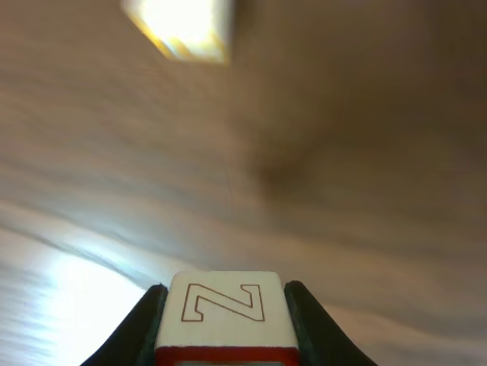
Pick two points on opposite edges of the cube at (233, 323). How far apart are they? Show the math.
Actual size: about 2.9 cm
Opposite edges: (160, 323), (291, 323)
Size in the image = 291 - 160 = 131 px
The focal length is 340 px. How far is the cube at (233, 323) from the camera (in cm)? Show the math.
Depth = focal length * actual size / size in the image = 340 * 2.9 / 131 = 7.5 cm
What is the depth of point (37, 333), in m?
0.171
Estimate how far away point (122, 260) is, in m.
0.166
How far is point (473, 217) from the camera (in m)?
0.155
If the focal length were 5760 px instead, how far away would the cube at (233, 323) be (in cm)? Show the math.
Depth = focal length * actual size / size in the image = 5760 * 2.9 / 131 = 127.5 cm
